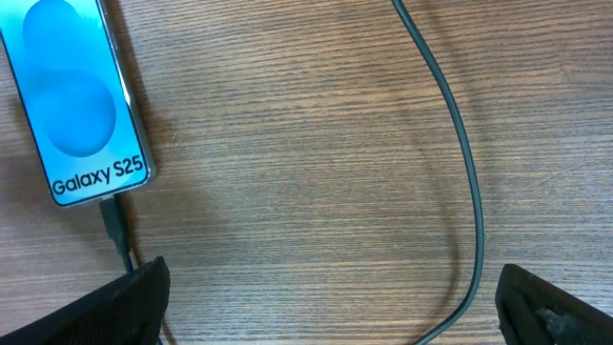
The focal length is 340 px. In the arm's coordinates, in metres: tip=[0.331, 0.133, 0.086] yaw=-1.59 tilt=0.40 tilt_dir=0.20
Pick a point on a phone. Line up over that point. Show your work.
Phone: pixel (57, 36)
Where the gripper would land: (350, 210)
Error right in the image ≈ -0.172 m
Error up in the image ≈ 0.100 m
Image right, in the arm's axes = (cos(yaw), sin(yaw)) = (cos(-1.59), sin(-1.59)) = (-0.019, -1.000)
Image up, in the arm's axes = (-sin(yaw), cos(yaw)) = (1.000, -0.019)
Move = error right × image right + error up × image up = -0.172 × (-0.019, -1.000) + 0.100 × (1.000, -0.019) = (0.103, 0.170) m
Goal = tip + move = (0.331, 0.133) + (0.103, 0.170) = (0.434, 0.303) m
Length of the move = √(0.103² + 0.170²) = 0.199 m
Already lined up (within 0.02 m)? 0.199 ≥ 0.02, so no
